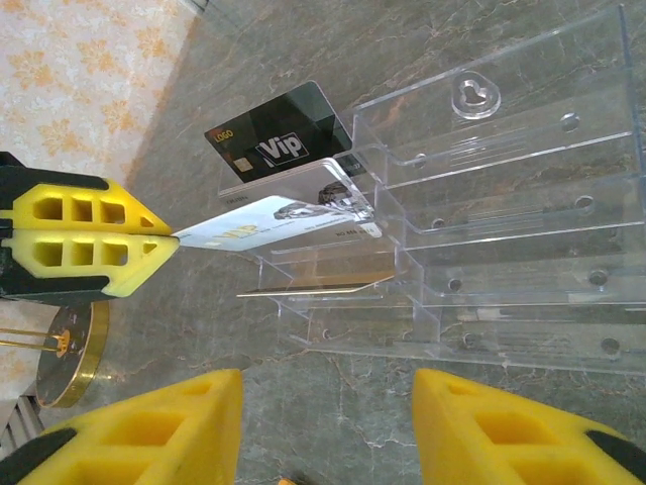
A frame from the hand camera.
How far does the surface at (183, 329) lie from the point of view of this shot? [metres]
0.385m
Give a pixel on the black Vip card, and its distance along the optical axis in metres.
(278, 136), 0.208m
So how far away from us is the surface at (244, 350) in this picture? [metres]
0.320m
